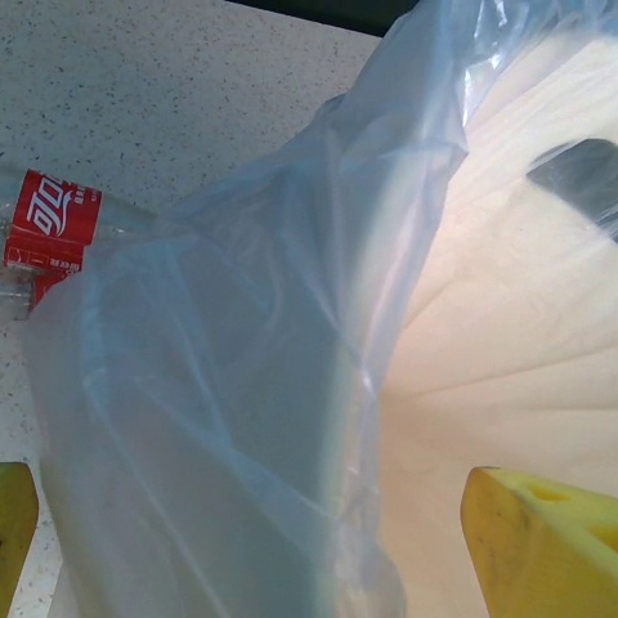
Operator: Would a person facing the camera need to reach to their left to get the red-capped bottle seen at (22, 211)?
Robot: no
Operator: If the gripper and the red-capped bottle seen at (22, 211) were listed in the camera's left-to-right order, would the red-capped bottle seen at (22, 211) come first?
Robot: yes
